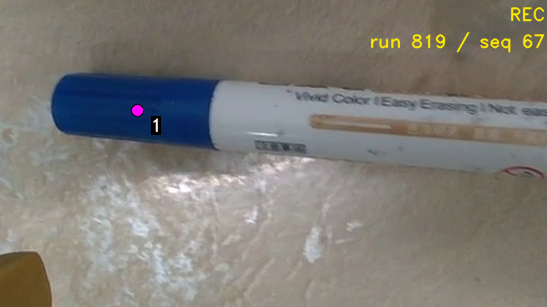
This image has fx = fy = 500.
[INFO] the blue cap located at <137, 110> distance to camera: 0.095 metres.
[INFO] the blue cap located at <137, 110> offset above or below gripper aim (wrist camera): 0.028 metres up.
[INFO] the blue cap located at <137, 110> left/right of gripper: Left.
